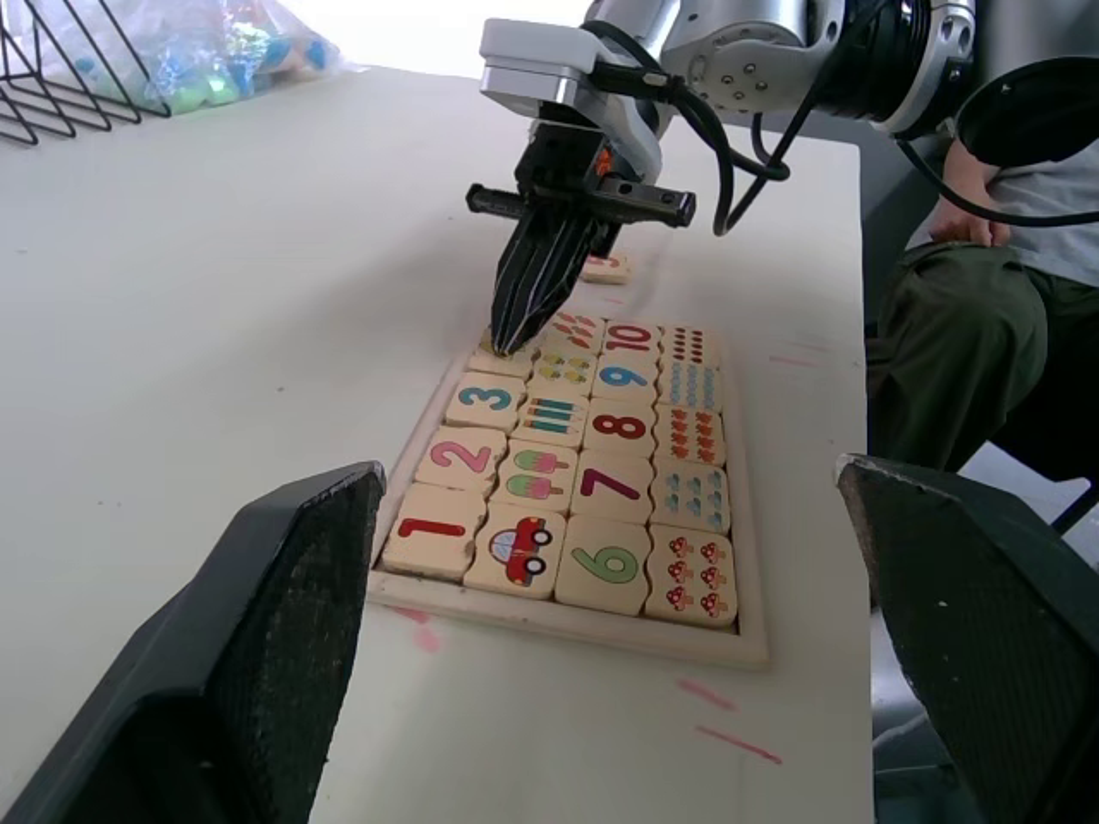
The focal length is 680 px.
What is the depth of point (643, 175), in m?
0.324
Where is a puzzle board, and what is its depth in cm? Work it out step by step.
Position in the image: (570, 502)
Edge pixels: (404, 452), (749, 501)
Span in the image = √((749 - 404)² + (501 - 452)²) = 348 px
Real span ≈ 12.9 cm
Depth = focal length × real span / span in the image = 680 × 12.9 / 348 = 25.2 cm
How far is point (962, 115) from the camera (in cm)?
31.4
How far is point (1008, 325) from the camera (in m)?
0.809
